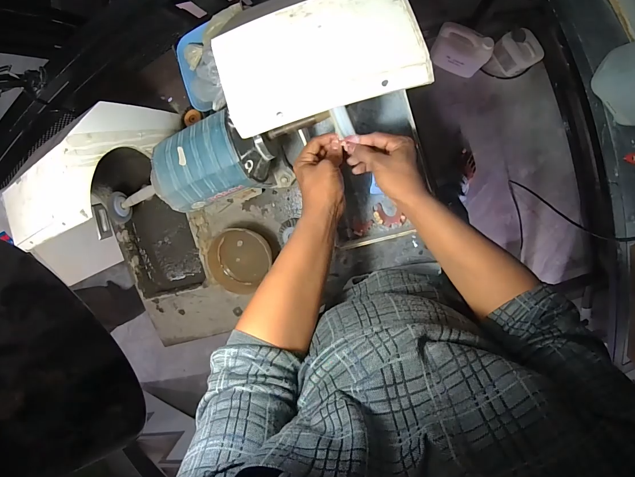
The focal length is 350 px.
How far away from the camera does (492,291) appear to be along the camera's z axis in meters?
0.380

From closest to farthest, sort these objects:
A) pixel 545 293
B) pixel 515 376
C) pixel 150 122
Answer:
pixel 515 376 → pixel 545 293 → pixel 150 122

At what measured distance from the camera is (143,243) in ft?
2.374

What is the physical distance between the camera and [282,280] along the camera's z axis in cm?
42.3

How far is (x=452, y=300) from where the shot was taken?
437 millimetres

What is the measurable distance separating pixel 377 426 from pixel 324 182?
12.69 inches

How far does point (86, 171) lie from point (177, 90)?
34.2cm

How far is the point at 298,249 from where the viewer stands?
0.452 meters

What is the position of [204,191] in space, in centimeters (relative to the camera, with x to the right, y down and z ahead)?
(-16.9, -7.3, 50.8)

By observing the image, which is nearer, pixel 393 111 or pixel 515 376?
pixel 515 376

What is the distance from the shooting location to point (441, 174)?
47.99 inches

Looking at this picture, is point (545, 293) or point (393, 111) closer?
point (545, 293)

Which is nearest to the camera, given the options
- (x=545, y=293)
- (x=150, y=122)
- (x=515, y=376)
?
(x=515, y=376)

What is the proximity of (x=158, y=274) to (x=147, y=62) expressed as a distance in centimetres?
47.3

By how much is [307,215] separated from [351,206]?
0.587 ft

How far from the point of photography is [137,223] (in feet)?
2.337

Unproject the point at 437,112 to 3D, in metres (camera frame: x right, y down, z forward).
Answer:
(0.450, -0.482, 1.215)

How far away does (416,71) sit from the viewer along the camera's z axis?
277 mm

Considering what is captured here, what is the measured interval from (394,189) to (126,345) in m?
1.811

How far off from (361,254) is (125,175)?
1.684 ft

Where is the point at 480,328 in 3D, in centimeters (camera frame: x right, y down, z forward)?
(19.9, 10.6, 38.5)

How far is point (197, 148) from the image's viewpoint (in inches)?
18.68

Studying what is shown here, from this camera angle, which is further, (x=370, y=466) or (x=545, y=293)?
(x=545, y=293)
